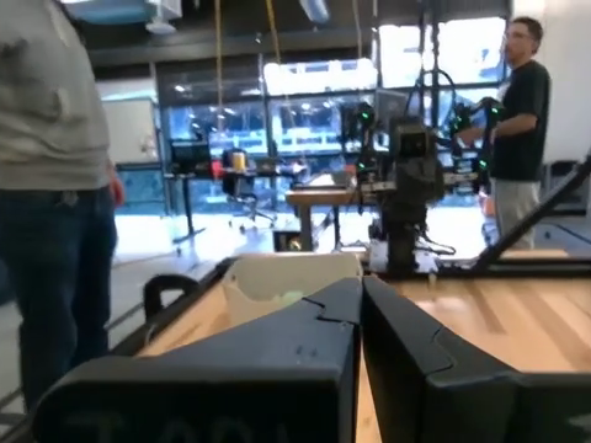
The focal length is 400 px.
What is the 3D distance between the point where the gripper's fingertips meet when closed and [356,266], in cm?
51.0

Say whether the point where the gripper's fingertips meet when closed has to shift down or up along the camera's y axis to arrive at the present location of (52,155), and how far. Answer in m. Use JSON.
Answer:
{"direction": "up", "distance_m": 0.198}

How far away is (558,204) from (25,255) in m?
1.275

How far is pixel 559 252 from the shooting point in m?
0.812

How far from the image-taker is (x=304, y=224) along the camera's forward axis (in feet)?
7.126

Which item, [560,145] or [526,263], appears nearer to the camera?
[526,263]

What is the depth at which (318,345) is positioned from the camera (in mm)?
66

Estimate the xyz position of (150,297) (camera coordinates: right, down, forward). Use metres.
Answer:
(-0.254, 0.134, 0.718)

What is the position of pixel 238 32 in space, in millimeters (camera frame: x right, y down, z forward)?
(-684, -2285, 4885)

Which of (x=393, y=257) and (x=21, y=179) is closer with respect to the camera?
(x=393, y=257)

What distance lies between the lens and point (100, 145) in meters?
1.240

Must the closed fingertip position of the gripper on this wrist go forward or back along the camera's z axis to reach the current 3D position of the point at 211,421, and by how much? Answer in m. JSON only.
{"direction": "back", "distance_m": 0.072}

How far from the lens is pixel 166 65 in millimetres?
5085

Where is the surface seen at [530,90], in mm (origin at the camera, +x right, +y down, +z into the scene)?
(1301, -728, 2126)

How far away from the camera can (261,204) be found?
4.791 m

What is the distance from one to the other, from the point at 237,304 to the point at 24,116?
2.903ft

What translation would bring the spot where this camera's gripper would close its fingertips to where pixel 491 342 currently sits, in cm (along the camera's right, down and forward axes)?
(23.9, 13.8, 39.1)

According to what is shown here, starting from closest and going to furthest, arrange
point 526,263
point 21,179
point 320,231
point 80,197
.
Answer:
point 526,263, point 21,179, point 80,197, point 320,231

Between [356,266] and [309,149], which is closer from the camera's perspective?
[356,266]

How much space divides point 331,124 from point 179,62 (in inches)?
82.55

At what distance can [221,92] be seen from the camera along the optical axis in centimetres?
495.7

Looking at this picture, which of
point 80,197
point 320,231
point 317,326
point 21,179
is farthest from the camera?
point 320,231

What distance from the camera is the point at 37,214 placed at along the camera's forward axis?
43.80 inches

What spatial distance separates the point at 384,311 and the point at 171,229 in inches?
207.48

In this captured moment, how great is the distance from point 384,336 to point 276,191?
4.598m

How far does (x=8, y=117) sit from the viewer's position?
1051 millimetres

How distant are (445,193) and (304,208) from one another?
1.586 metres
